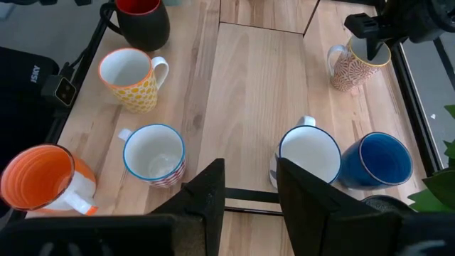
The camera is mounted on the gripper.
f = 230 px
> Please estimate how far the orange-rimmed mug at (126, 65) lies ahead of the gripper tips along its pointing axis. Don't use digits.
Three hundred twenty-nine millimetres.
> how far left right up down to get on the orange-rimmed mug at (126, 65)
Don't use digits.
Left: one hundred ninety-seven millimetres, up: eighteen millimetres.
